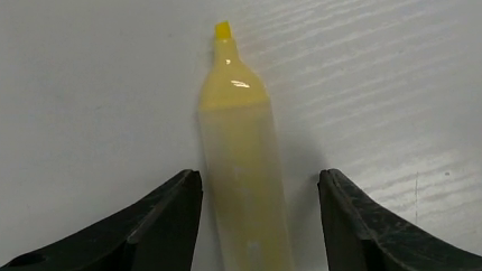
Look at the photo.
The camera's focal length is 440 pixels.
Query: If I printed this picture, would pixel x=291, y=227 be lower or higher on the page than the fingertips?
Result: Pixel x=291, y=227 is lower in the picture.
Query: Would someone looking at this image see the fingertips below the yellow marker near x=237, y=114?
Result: Yes.
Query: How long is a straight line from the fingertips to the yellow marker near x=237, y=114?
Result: That's about 2.2 cm.
